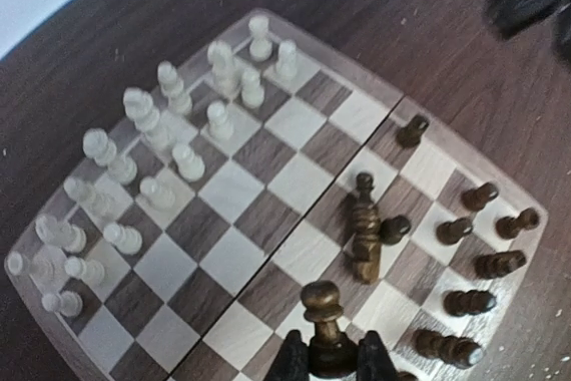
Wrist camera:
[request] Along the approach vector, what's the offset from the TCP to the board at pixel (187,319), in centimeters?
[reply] approx. 5.3 centimeters
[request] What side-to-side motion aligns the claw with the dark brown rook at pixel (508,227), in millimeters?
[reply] 114 millimeters right
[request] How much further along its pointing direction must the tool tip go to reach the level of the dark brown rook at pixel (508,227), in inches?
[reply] approx. 4.1 inches
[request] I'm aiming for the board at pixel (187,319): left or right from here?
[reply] left
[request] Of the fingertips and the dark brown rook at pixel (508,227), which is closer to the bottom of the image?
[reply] the fingertips
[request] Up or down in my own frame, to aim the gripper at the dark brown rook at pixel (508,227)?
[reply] down
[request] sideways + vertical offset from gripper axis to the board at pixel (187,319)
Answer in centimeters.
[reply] 8.1 centimeters left and 5.7 centimeters down
